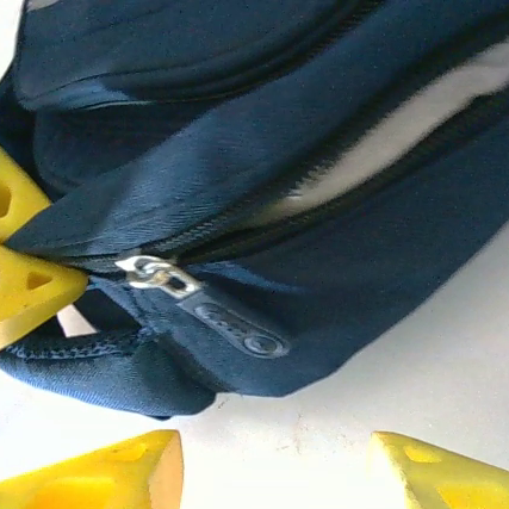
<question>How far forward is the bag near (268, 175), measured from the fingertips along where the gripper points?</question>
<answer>1.7 cm</answer>
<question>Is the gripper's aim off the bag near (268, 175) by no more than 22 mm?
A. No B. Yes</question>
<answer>A</answer>
